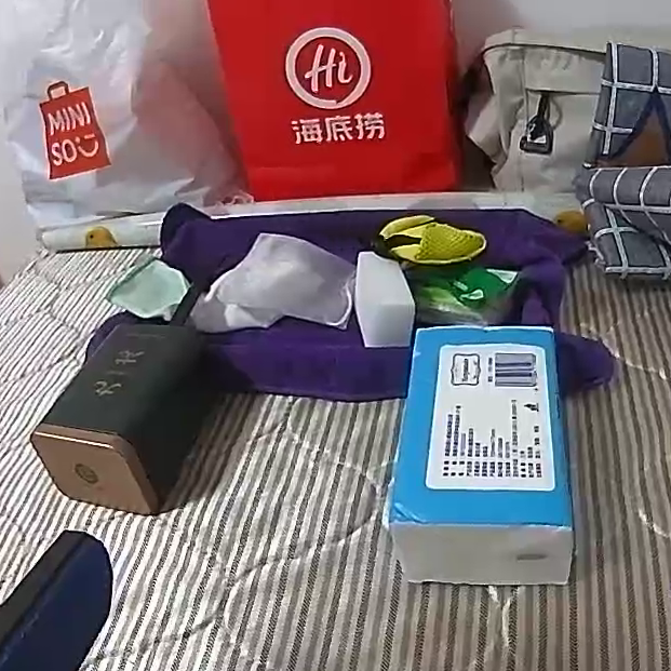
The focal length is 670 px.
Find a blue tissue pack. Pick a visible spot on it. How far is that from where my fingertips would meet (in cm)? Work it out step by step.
Where the fingertips would meet: at (401, 532), depth: about 12.9 cm
Blue tissue pack: at (480, 502), depth: about 31.4 cm
Forward = object depth - fingertip depth = 31.4 - 12.9 = 18.5 cm
Right of the fingertips: about 4.0 cm
Down from the fingertips: about 3.8 cm
Distance = sqrt(forward^2 + right^2 + down^2) = sqrt(18.5^2 + 4.0^2 + 3.8^2) = 19.3 cm
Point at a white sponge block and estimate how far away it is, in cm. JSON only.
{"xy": [384, 293], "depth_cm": 47.4}
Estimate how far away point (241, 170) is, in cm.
74.2
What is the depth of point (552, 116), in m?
0.614
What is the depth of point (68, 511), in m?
0.405
